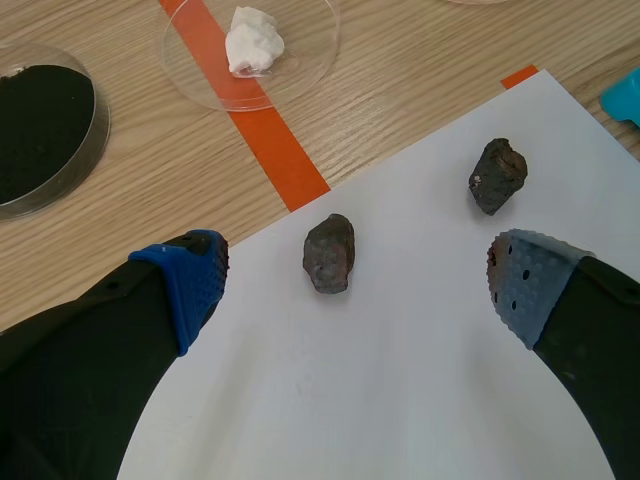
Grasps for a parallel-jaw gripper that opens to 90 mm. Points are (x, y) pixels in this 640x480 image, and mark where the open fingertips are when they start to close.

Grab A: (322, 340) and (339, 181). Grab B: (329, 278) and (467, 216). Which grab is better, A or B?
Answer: A

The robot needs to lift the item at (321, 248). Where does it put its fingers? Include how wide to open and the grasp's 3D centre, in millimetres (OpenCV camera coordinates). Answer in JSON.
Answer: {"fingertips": [[275, 252], [378, 258]], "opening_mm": 40, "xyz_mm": [1, 3, 153]}

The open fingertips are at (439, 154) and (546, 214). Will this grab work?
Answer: Yes

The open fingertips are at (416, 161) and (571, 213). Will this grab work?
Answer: Yes

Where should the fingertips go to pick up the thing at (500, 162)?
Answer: [[445, 159], [534, 215]]

